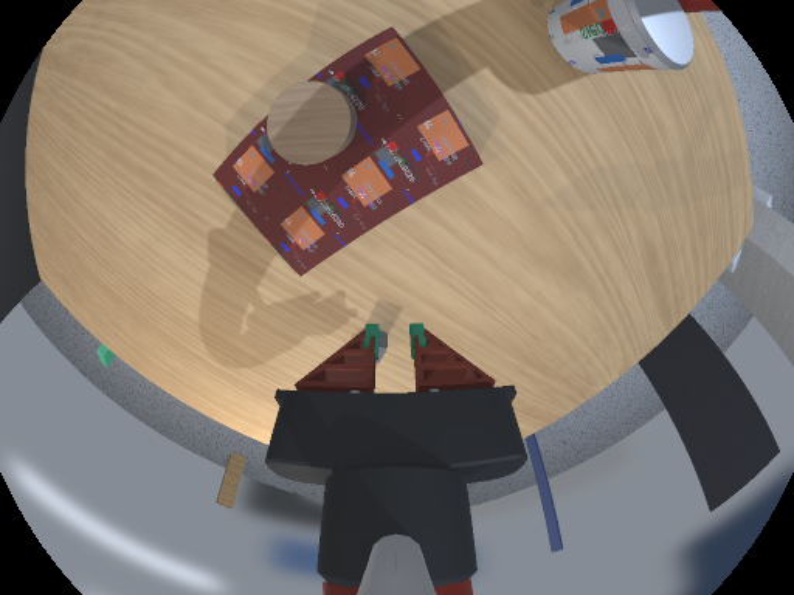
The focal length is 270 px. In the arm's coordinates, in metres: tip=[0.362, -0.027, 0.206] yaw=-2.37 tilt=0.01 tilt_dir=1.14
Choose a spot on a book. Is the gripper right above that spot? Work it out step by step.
Book: at (371, 169)
Spot straight below the gripper: (395, 247)
Offset right in the picture ~ -0.017 m
Offset up in the picture ~ 0.079 m
Picture right, in the arm's axes = (cos(yaw), sin(yaw)) = (cos(-2.37), sin(-2.37)) = (-0.717, -0.697)
Picture up, in the arm's axes = (-sin(yaw), cos(yaw)) = (0.697, -0.717)
Move = offset right * picture right + offset up * picture up = -0.017 * (-0.717, -0.697) + 0.079 * (0.697, -0.717) = (0.067, -0.045) m
Target = tip + move = (0.362, -0.027) + (0.067, -0.045) = (0.429, -0.072) m
Length of the move = sqrt(0.067**2 + (-0.045)**2) = 0.081 m
Lined up (within 0.02 m)? 0.081 >= 0.02, so no
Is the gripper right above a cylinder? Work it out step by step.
Cylinder: at (310, 123)
Spot straight below the gripper: (395, 247)
Offset right in the picture ~ -0.053 m
Offset up in the picture ~ 0.119 m
Picture right, in the arm's axes = (cos(yaw), sin(yaw)) = (cos(-2.37), sin(-2.37)) = (-0.717, -0.697)
Picture up, in the arm's axes = (-sin(yaw), cos(yaw)) = (0.697, -0.717)
Move = offset right * picture right + offset up * picture up = -0.053 * (-0.717, -0.697) + 0.119 * (0.697, -0.717) = (0.121, -0.048) m
Target = tip + move = (0.362, -0.027) + (0.121, -0.048) = (0.483, -0.075) m
Length of the move = sqrt(0.121**2 + (-0.048)**2) = 0.130 m
Lined up (within 0.02 m)? 0.130 >= 0.02, so no
